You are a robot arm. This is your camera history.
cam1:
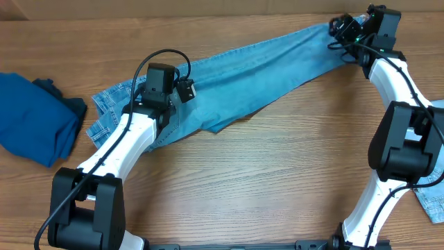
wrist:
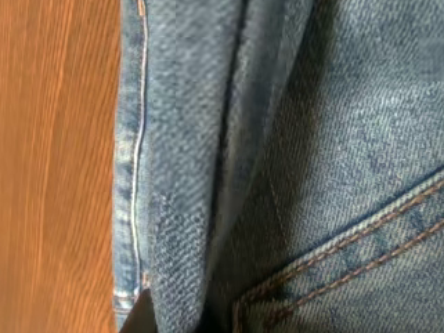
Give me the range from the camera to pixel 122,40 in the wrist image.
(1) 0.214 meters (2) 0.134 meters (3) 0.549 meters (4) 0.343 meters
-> 1
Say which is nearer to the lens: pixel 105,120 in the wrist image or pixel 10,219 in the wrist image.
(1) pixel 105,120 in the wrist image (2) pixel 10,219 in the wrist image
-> 1
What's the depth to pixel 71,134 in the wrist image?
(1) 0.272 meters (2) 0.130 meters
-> 1
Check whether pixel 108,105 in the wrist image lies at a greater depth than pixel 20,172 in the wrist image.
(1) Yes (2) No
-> 2
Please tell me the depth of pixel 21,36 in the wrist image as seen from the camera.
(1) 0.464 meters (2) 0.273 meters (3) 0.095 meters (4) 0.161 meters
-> 2
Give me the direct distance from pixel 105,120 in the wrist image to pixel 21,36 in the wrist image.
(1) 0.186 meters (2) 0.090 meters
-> 2
